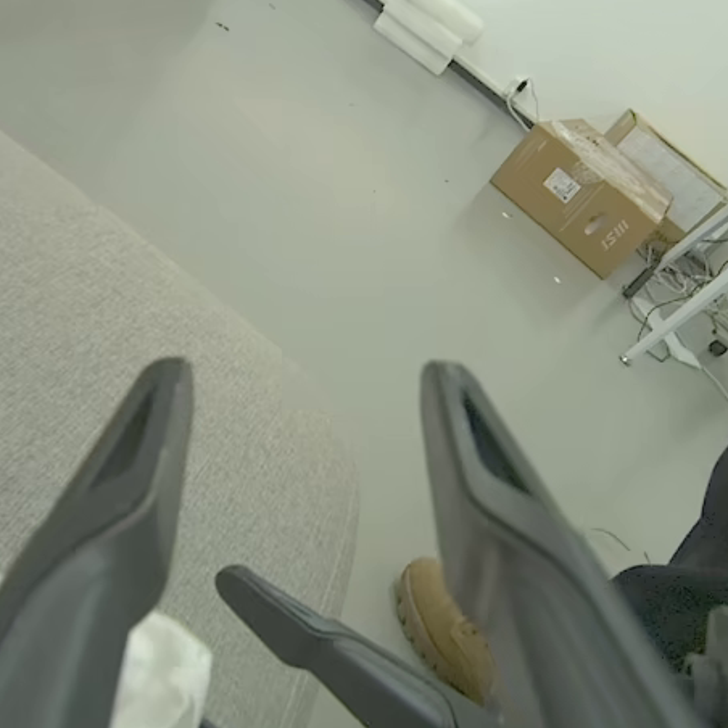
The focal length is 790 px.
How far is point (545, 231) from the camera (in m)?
2.686
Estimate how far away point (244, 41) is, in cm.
233.7
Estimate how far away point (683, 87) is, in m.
3.262
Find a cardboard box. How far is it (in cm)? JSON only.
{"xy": [564, 179], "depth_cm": 260.2}
